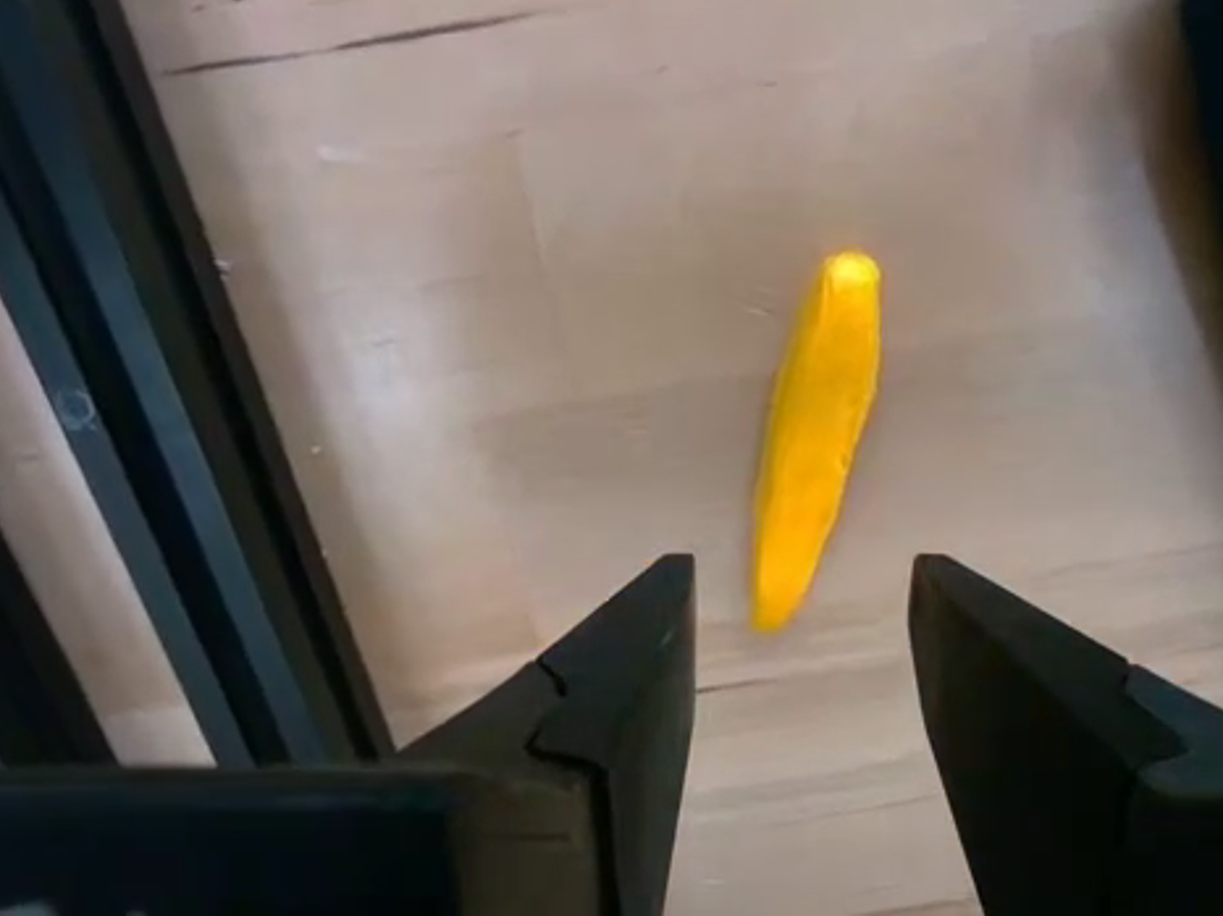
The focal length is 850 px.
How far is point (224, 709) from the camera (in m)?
0.14
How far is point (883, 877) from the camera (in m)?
0.18
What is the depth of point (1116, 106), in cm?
13.0
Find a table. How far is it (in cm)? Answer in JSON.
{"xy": [476, 284], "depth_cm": 13.7}
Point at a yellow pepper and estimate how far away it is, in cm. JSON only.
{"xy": [812, 442], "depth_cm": 14.0}
